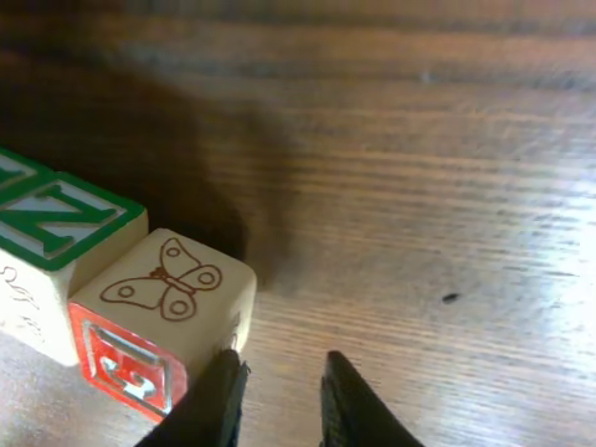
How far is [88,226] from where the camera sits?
91mm

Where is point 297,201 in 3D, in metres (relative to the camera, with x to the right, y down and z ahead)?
(0.000, -0.005, 0.097)

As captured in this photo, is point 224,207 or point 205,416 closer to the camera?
point 205,416

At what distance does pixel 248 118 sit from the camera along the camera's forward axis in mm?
89

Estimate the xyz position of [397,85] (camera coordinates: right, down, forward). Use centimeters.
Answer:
(1.9, -2.7, 7.8)

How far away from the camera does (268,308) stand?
11.8 cm

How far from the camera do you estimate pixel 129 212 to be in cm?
9.7

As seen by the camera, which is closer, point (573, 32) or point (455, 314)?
point (573, 32)

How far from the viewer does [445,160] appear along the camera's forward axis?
0.275 feet

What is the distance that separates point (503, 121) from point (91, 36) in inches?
3.49

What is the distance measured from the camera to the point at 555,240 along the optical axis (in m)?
0.087

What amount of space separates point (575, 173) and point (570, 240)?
15 mm

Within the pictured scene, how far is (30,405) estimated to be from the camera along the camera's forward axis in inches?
7.68

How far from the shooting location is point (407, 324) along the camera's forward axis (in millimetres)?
109

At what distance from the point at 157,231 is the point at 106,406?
12.0 centimetres

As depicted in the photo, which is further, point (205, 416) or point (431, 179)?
point (431, 179)

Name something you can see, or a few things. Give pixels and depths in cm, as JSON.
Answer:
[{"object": "butterfly block", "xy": [169, 288], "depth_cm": 8.8}]
